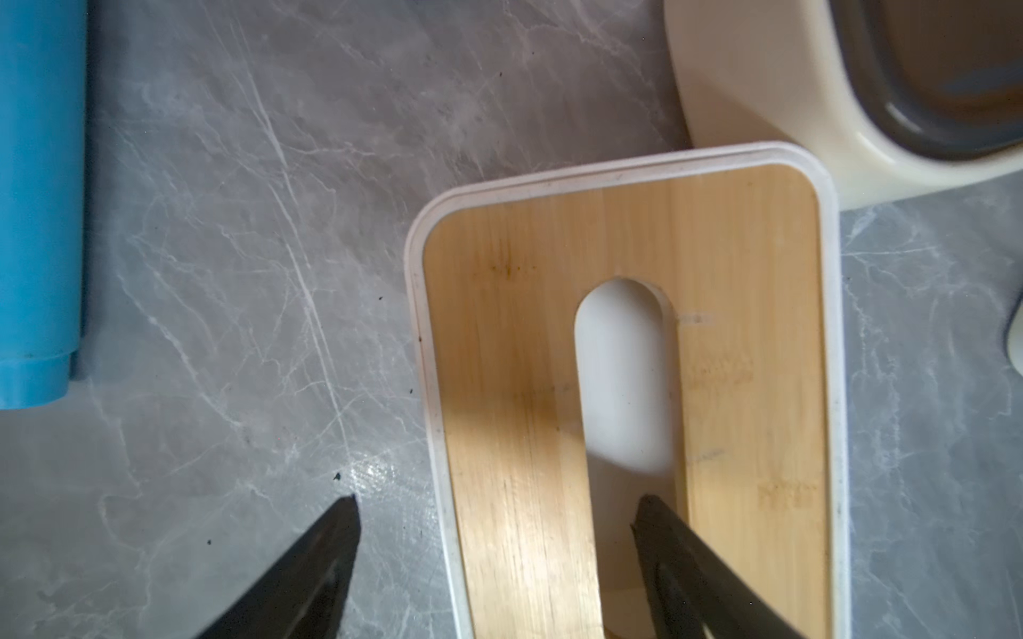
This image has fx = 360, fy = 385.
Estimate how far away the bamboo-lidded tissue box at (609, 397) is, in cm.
10.9
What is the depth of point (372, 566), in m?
0.176
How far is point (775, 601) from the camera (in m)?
0.116
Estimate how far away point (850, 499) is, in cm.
17.3
